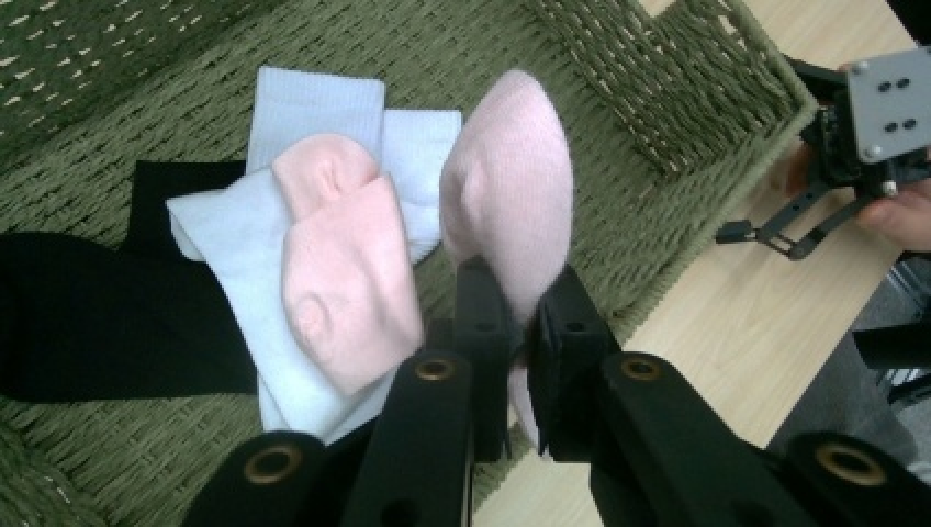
Q1. Versus the black cloth seen at [121, 330], is the pink sock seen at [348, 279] further right or further left in the image?
A) right B) left
A1. A

Q2. Does the pink sock have a width below 10 cm?
A) Yes B) No
A2. A

